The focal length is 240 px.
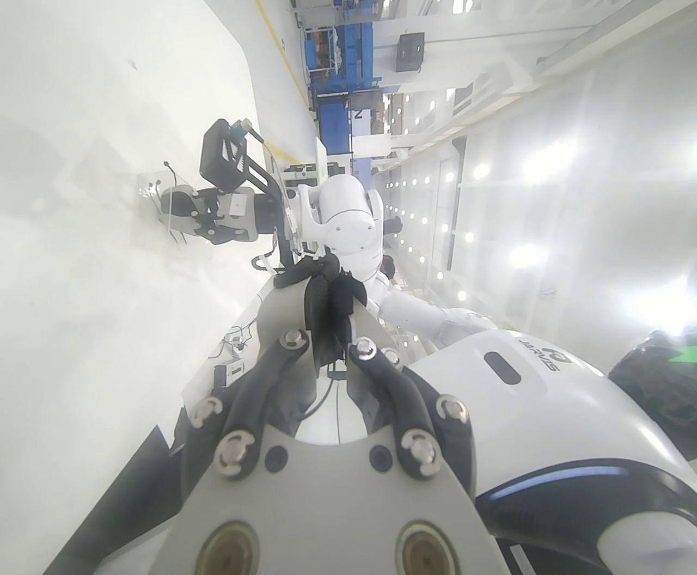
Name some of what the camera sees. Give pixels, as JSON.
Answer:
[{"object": "crumpled black scrap", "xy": [330, 305]}]

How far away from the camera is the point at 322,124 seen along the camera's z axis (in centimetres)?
515.4

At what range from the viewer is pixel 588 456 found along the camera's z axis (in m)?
0.27

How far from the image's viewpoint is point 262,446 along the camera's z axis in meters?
0.07

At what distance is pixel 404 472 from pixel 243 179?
27.1cm

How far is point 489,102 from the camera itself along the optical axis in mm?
4412

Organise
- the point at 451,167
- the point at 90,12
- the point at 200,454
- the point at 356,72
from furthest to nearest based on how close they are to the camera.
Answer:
the point at 451,167, the point at 356,72, the point at 90,12, the point at 200,454

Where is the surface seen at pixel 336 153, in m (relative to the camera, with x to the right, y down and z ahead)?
(0.034, -2.922, 5.385)

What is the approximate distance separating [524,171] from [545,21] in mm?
2050

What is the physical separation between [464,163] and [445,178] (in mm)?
497

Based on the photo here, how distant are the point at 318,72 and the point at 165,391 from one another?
5.97m

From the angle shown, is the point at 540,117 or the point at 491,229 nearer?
the point at 540,117

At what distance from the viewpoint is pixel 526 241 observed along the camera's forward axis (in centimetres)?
432.2

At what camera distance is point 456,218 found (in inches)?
230.66

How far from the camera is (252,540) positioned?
0.160 ft

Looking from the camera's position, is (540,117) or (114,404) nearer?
(114,404)

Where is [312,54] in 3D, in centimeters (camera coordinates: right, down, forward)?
(-40.9, -422.0, 443.5)

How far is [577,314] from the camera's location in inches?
147.37
